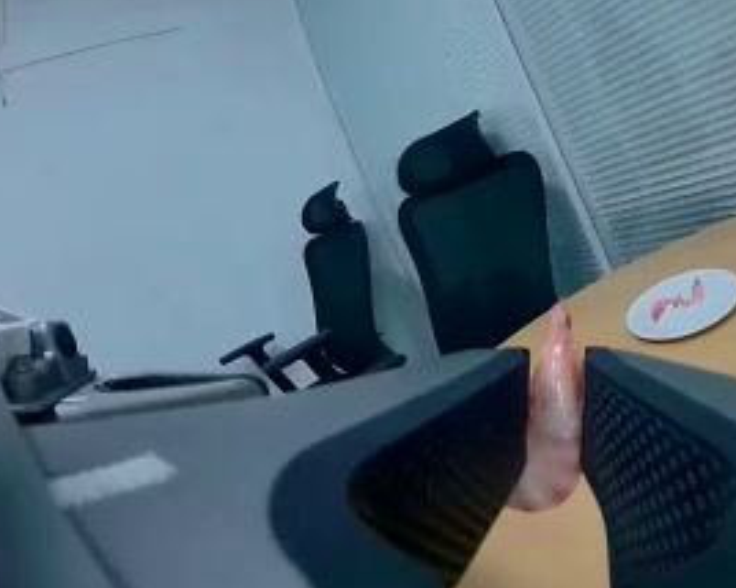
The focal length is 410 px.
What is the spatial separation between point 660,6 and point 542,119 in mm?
387

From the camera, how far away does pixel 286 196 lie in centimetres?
191.8

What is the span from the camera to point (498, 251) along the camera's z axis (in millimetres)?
1029

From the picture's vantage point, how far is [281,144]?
1.892 metres

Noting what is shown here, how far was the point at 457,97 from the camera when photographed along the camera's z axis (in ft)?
3.543

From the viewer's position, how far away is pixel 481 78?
962 mm

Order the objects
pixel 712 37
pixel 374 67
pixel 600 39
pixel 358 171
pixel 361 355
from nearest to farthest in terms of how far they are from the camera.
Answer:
pixel 712 37
pixel 600 39
pixel 374 67
pixel 361 355
pixel 358 171

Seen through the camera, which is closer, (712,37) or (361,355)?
(712,37)

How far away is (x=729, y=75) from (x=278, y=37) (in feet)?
6.449

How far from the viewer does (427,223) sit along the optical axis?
1215 mm

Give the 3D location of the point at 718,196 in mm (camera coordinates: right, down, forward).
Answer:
(654, -147, 590)

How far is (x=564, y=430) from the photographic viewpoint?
111 mm

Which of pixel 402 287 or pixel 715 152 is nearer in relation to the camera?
pixel 715 152

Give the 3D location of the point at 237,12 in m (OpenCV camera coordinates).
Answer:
(-0.735, -1.254, 1.814)

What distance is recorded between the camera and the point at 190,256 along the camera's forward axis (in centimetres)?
187.1

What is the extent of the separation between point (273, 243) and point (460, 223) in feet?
3.416

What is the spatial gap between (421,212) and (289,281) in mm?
897

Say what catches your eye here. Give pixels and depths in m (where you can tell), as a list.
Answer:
- pale pink shrimp (550, 416)
- plate (682, 309): 0.415 m
